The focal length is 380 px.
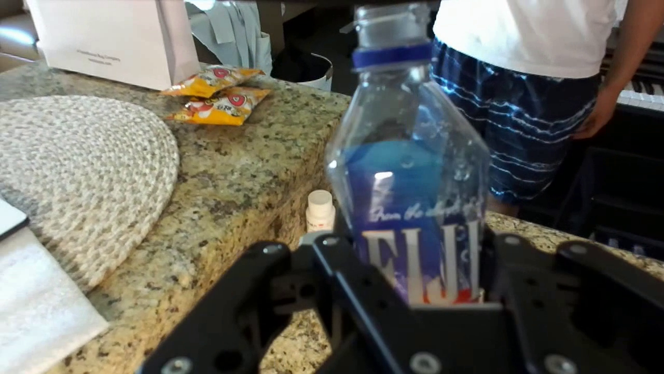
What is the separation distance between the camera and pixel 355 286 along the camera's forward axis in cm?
9.4

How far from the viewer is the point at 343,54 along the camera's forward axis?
10.331ft

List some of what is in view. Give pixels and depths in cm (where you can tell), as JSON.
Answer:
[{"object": "woven mat", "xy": [88, 171], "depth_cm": 35.6}, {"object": "clear FIJI water bottle", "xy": [409, 171]}, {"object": "paper bag", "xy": [114, 44], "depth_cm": 47.7}]

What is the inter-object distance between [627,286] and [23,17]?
3238mm

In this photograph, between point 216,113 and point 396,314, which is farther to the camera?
point 216,113

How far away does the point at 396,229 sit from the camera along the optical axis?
131mm

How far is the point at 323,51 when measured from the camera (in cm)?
320.4

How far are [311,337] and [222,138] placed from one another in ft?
0.728

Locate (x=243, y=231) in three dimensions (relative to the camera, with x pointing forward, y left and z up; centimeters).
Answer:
(31.3, 7.5, -3.6)

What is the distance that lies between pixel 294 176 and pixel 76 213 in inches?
7.27

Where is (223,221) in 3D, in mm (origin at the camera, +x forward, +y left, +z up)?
(312, 91, -28)

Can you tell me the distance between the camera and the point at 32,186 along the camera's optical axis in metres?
0.339

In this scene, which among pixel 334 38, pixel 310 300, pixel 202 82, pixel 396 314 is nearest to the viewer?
pixel 396 314

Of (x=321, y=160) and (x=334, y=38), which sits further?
(x=334, y=38)

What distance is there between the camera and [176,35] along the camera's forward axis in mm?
467

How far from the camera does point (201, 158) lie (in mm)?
379

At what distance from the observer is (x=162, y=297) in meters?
0.257

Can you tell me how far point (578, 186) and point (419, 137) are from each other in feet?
4.518
